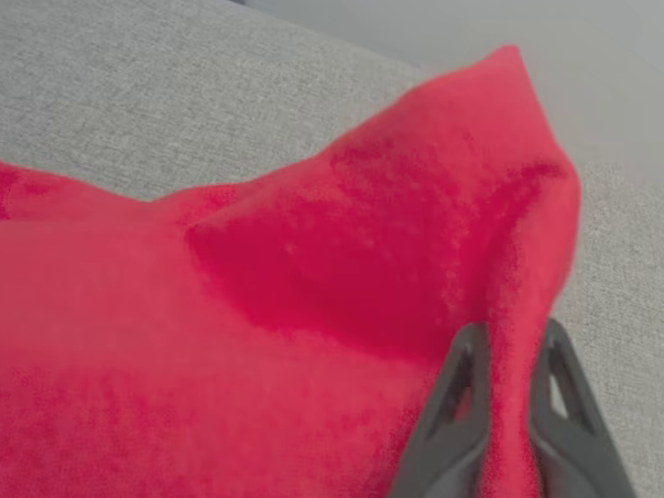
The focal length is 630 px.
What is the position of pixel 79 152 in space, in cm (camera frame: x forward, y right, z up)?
(24.1, -8.2, 3.2)

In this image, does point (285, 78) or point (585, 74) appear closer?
point (285, 78)

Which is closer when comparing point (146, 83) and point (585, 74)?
point (146, 83)

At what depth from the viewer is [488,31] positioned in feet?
1.757

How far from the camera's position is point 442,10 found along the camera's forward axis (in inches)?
21.18

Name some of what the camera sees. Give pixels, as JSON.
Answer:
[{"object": "garment", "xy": [69, 413]}]

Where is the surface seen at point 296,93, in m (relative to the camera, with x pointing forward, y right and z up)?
(0.298, -0.014, 0.069)

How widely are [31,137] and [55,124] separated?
0.010 meters

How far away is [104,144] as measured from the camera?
24.7 centimetres

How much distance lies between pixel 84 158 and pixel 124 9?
0.102m

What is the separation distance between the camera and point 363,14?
1.858 ft

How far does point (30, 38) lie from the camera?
0.919 ft

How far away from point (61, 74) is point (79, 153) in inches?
1.78

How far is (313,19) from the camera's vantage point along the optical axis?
582 mm

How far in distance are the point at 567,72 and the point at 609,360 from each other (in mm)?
379

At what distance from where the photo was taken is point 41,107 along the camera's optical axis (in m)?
0.253

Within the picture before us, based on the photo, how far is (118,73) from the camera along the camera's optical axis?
27.7cm
